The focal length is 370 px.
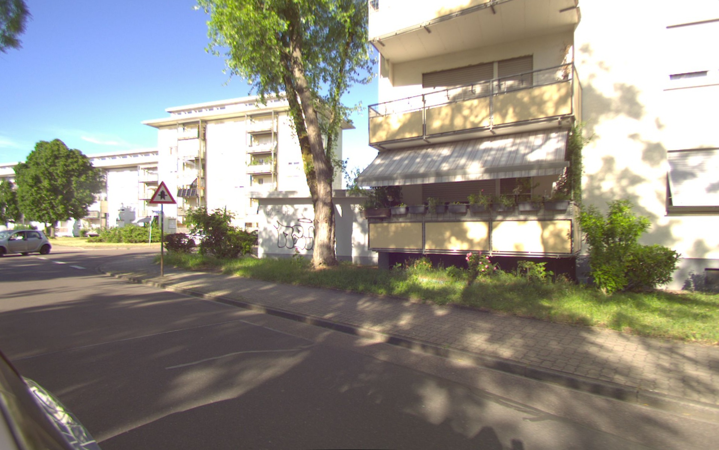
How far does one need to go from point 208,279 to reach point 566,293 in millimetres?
9122

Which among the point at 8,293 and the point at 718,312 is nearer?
the point at 718,312

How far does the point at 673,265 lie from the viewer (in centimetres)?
686

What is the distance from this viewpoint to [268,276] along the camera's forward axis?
10610 mm

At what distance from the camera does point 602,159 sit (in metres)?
8.75

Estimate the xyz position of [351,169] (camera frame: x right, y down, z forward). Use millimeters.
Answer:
(-65, -1445, 10265)

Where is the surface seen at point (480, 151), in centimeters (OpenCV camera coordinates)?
(284, -157, 839)

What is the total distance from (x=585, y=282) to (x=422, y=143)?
192 inches

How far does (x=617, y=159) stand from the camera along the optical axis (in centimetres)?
860

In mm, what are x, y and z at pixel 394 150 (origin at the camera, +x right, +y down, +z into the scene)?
(1119, -1935, 10167)

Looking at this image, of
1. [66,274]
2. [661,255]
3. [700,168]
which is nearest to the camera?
[661,255]

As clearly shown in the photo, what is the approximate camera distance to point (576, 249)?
294 inches

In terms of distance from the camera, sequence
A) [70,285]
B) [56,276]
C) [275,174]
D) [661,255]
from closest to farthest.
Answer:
[661,255]
[70,285]
[56,276]
[275,174]

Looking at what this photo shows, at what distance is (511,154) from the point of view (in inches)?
308

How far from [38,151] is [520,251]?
5561 cm

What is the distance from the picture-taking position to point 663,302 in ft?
20.8

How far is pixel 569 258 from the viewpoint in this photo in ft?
30.5

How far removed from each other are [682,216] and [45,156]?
55.0m

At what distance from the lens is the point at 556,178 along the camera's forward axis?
9.49 metres

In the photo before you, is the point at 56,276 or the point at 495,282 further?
the point at 56,276

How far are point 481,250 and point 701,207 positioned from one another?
193 inches

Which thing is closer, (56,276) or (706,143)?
(706,143)

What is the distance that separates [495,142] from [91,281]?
1237 cm
